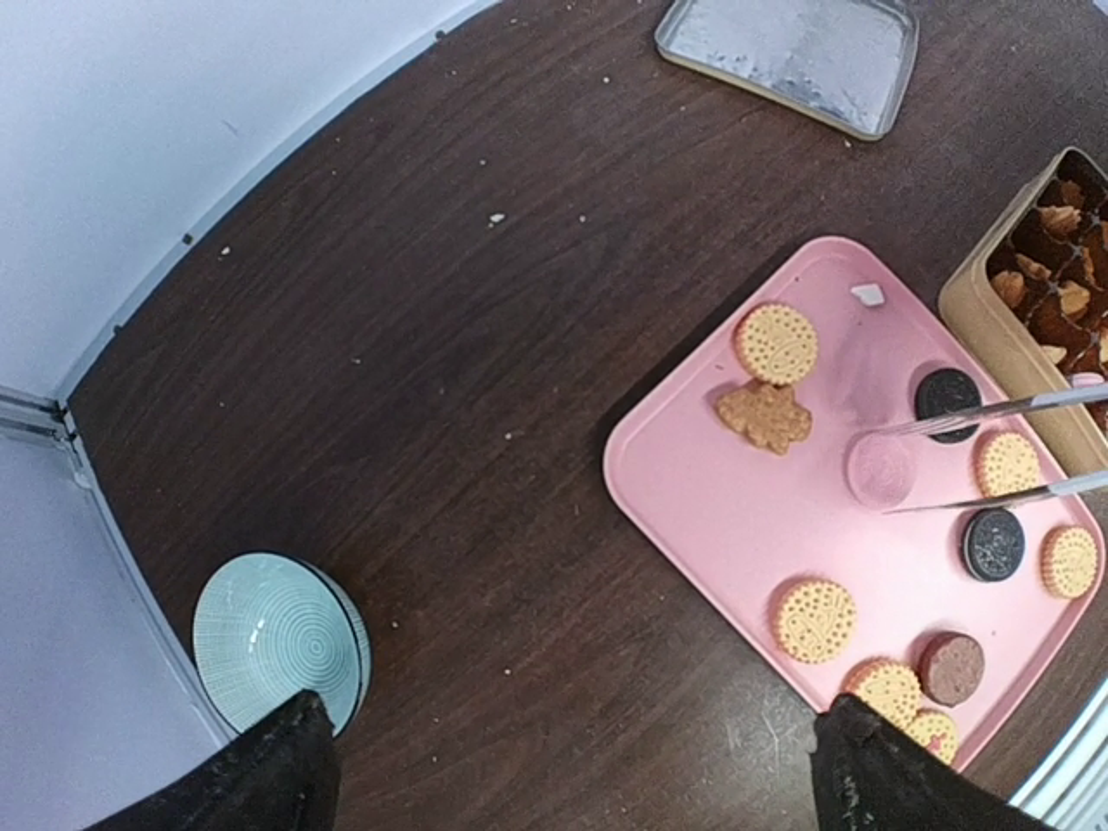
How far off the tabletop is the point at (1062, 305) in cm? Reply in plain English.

Relative to the tabletop, the height of the point at (1062, 305) is 4.7 centimetres.

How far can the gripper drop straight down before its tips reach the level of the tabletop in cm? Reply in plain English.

The tool tip's height over the tabletop is 22.4 centimetres.

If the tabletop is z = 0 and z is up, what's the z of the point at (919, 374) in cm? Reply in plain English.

The point at (919, 374) is 0.0 centimetres above the tabletop.

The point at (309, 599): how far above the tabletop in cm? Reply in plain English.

The point at (309, 599) is 2.7 centimetres above the tabletop.

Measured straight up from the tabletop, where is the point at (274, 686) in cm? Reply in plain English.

The point at (274, 686) is 3.0 centimetres above the tabletop.

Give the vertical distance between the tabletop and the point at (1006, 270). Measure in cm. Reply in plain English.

Relative to the tabletop, the height of the point at (1006, 270) is 4.5 centimetres.

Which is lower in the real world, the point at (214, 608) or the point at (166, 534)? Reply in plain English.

The one that's lower is the point at (166, 534).

